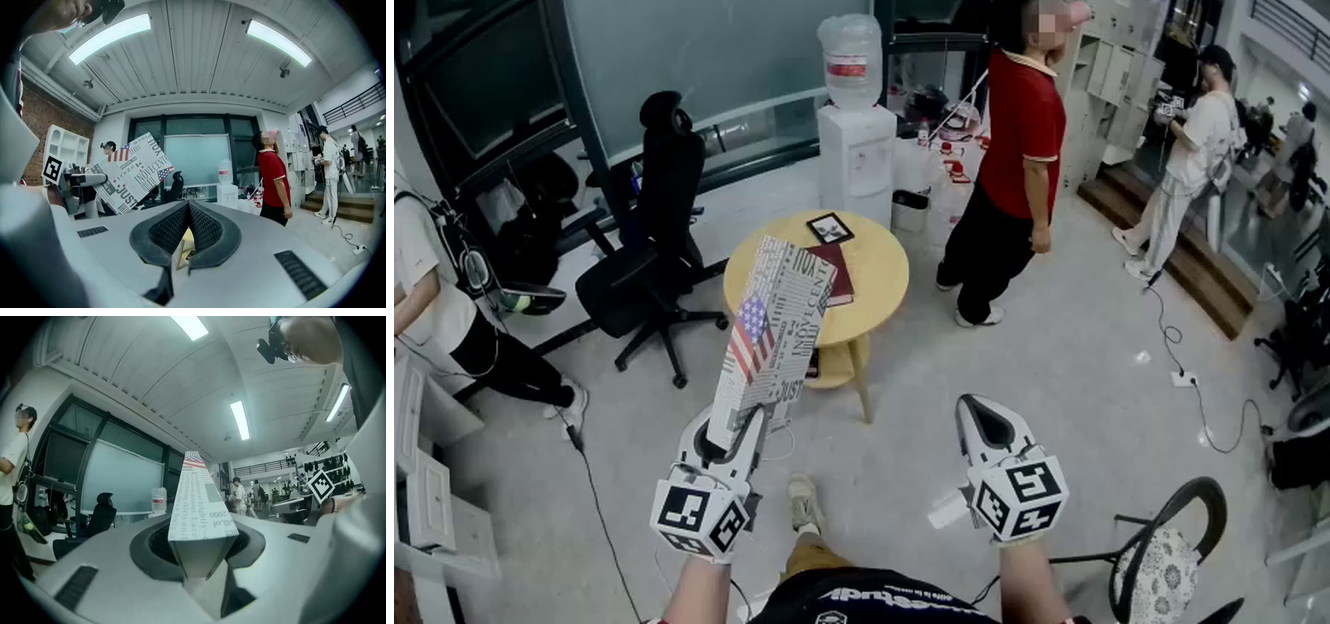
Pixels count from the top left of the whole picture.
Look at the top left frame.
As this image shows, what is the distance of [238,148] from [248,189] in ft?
3.823

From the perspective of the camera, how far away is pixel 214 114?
231.2 cm

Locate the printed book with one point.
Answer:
[129, 172]

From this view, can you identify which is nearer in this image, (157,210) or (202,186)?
(157,210)

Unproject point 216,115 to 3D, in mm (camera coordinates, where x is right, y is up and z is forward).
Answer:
(618, 1039, 2320)

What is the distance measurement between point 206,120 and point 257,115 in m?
1.524

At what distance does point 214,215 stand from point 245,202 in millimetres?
2186

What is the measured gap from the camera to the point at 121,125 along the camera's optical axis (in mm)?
1813

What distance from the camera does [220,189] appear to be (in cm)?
145.9

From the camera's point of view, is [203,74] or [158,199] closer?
[203,74]

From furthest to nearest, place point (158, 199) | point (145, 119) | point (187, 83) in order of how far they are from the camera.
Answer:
point (145, 119)
point (158, 199)
point (187, 83)

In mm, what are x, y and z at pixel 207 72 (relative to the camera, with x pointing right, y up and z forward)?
(291, 1534, 1378)

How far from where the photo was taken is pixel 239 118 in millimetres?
2424

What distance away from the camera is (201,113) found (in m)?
2.281

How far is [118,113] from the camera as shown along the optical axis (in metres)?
1.858

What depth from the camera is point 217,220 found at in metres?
0.072

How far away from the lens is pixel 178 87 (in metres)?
1.725

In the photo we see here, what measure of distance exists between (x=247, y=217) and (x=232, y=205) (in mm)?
1656
